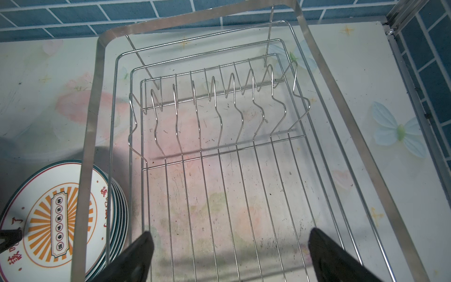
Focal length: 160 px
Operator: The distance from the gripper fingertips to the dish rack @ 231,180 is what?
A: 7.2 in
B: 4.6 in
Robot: A: 7.2 in
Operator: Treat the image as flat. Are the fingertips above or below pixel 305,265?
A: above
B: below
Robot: A: above
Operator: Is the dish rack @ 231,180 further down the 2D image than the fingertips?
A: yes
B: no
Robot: B: no
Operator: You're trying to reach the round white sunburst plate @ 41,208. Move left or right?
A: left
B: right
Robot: A: left
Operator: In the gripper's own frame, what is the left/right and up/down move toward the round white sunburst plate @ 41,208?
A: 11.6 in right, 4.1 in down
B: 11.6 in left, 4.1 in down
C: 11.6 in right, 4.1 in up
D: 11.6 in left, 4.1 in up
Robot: B: 11.6 in left, 4.1 in down
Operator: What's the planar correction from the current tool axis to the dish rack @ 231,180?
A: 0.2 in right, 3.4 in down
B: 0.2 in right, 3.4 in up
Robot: A: 0.2 in right, 3.4 in down
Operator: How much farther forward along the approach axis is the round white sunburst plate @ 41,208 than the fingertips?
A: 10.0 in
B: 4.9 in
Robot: B: 4.9 in
